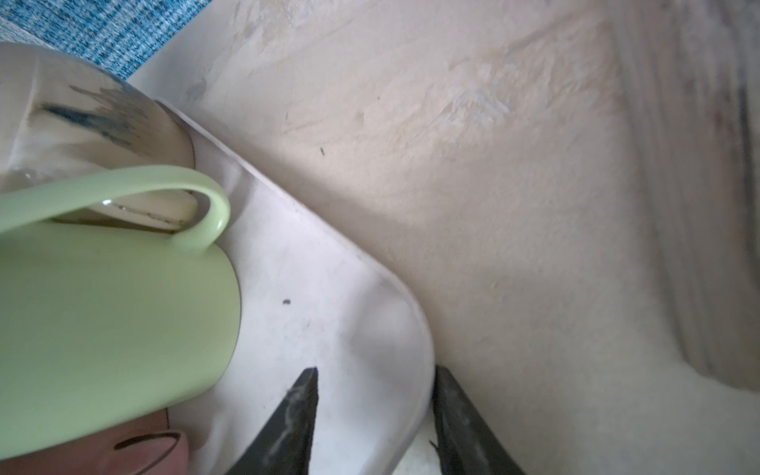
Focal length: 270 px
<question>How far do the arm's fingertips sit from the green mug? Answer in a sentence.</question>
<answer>Measured from the fingertips, the green mug is 9.4 cm away.</answer>
